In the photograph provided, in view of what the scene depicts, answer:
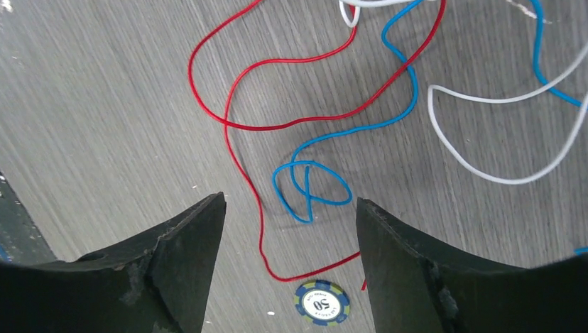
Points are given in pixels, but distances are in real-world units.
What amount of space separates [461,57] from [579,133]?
0.066m

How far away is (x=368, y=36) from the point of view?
0.497 feet

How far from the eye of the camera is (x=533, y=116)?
0.146 m

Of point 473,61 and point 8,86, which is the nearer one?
point 473,61

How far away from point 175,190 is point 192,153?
0.034 meters

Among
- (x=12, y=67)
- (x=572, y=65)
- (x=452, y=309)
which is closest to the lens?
(x=452, y=309)

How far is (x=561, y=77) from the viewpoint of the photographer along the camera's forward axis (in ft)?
0.453

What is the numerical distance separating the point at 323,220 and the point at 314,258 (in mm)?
31

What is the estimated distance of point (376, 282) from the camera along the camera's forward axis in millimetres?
112

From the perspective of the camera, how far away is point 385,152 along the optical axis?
0.170 metres

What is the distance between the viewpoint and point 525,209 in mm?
162

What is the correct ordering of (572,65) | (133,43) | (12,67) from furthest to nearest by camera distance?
(12,67) > (133,43) > (572,65)

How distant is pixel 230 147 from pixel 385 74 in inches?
3.94

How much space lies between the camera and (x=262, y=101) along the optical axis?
0.582 feet

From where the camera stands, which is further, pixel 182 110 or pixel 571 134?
pixel 182 110

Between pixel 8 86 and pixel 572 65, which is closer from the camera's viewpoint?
pixel 572 65

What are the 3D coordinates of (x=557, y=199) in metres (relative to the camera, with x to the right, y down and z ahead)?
(0.136, 0.017, 0.157)

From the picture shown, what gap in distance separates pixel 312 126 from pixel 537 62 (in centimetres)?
11.0

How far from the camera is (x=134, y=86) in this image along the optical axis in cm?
19.5

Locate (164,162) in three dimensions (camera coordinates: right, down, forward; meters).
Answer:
(-0.089, -0.003, 0.210)

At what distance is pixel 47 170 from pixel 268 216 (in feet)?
0.606

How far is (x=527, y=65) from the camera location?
14.0 centimetres

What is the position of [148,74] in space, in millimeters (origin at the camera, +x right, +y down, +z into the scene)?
(-90, -57, 190)
